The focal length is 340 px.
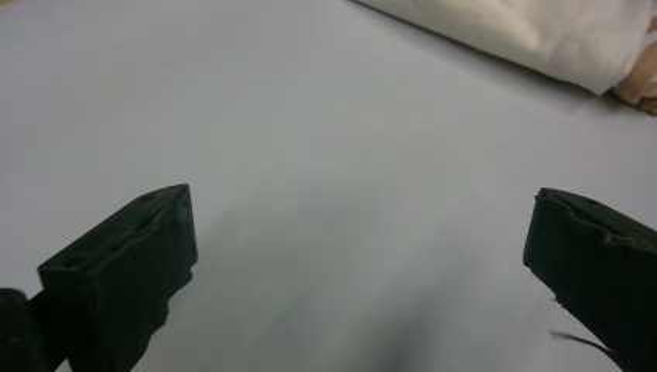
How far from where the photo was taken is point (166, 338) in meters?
0.122

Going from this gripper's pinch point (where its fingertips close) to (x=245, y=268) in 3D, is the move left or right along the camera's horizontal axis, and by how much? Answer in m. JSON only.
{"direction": "left", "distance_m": 0.044}

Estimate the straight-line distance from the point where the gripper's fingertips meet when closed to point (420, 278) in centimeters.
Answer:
4.6

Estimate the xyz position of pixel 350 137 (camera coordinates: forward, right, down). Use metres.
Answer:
(0.177, 0.012, -0.026)

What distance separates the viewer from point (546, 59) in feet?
0.658

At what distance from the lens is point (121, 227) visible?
6.8 cm

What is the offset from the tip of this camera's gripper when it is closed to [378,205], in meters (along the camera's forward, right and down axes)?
(0.041, 0.013, 0.001)

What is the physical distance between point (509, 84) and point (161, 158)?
203 mm

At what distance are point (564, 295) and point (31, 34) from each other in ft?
1.073

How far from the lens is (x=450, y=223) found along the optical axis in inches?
5.88

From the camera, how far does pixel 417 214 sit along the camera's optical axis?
15.2cm

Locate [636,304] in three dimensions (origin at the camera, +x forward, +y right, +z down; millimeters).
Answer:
(62, 57, 22)

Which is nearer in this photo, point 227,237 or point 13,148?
point 227,237

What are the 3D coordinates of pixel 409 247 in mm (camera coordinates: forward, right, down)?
(143, 34, 26)

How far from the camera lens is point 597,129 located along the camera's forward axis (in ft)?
0.601

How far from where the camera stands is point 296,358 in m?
0.119

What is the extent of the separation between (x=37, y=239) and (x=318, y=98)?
149 millimetres

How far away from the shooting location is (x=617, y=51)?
0.184 metres

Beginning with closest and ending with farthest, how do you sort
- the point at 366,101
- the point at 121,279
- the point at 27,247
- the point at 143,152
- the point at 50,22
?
the point at 121,279
the point at 27,247
the point at 143,152
the point at 366,101
the point at 50,22

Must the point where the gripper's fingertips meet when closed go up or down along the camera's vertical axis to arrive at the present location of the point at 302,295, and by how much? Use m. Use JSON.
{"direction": "down", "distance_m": 0.035}

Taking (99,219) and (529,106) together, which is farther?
(529,106)

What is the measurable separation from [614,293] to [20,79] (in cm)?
29.3

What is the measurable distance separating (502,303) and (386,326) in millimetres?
47

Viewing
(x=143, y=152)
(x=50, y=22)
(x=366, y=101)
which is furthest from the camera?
(x=50, y=22)

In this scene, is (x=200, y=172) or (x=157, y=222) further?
(x=200, y=172)

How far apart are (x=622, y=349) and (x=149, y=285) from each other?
0.095 meters

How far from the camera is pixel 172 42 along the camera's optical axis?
22.5cm
